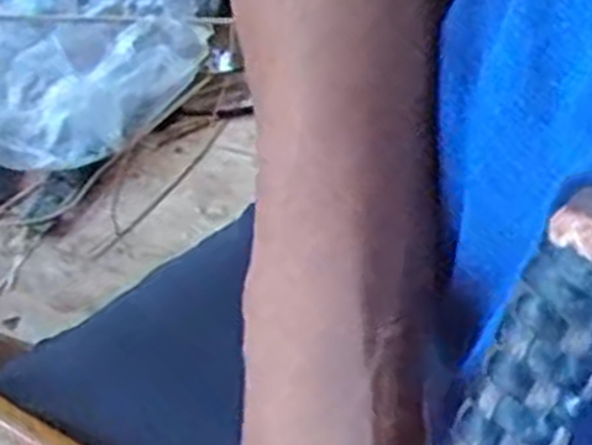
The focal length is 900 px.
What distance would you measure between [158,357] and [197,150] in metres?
0.210

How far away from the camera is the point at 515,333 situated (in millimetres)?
219

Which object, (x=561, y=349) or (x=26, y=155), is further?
(x=26, y=155)

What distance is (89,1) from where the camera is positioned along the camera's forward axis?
2.002 feet

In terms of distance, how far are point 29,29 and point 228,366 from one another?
1.018 ft

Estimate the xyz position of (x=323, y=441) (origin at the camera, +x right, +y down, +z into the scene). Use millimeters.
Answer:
(7, 55, 228)

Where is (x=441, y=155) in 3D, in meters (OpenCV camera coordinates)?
(0.045, -0.021, 0.277)

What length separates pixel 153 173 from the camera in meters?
0.582

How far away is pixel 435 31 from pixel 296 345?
0.118 m

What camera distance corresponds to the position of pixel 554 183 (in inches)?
9.19

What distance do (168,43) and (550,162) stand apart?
401mm

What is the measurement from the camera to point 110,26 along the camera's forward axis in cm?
59.9

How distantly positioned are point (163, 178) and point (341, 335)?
35.8 centimetres

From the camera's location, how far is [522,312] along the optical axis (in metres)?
0.220

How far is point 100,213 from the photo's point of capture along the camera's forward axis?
562 millimetres

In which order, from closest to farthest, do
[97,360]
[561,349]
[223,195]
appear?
[561,349]
[97,360]
[223,195]

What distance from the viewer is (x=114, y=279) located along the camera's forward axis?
541 millimetres

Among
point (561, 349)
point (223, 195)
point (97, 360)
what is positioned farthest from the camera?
point (223, 195)

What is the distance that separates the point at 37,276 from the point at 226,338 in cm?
17.6

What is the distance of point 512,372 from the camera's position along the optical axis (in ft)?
0.717

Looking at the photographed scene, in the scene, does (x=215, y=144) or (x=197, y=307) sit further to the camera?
(x=215, y=144)

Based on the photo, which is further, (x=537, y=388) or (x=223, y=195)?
(x=223, y=195)

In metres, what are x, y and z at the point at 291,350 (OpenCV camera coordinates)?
(-0.001, 0.034, 0.238)
